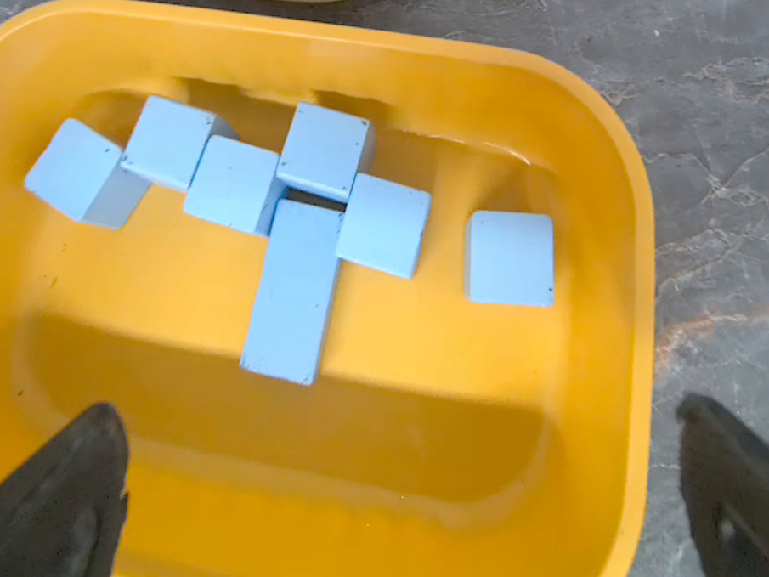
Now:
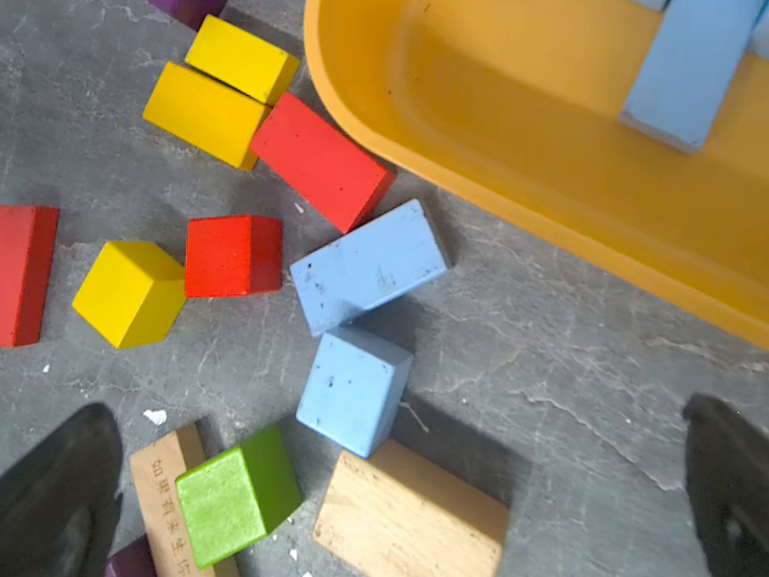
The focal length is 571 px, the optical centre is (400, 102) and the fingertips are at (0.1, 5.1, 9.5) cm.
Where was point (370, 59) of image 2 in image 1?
out of view
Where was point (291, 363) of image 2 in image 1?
out of view
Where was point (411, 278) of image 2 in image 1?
out of view
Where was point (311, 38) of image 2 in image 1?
out of view
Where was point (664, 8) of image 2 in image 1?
[275, 233]
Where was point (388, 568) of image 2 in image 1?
out of view
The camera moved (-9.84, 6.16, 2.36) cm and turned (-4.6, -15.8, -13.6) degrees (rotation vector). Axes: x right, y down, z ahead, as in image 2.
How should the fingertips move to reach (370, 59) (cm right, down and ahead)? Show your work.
Same point in image 1: out of view, so can't triangulate
Estimated depth ~ 23.5 cm
Right of the camera ~ -1.2 cm
Down from the camera ~ -1.6 cm
Offset = (right, down, depth) - fingertips = (-1.2, -1.6, 23.5) - (0.1, 5.1, 9.5) = (-1.3, -6.7, 14.0) cm
If I closed now, would that point be between the fingertips? no
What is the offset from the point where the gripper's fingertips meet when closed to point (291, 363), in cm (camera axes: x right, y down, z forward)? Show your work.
Same point in image 1: out of view, so can't triangulate
Estimated depth ~ 23.9 cm
Right of the camera ~ -4.6 cm
Down from the camera ~ 10.2 cm
Offset = (right, down, depth) - fingertips = (-4.6, 10.2, 23.9) - (0.1, 5.1, 9.5) = (-4.7, 5.1, 14.4) cm
If I closed now, would that point be between the fingertips? no
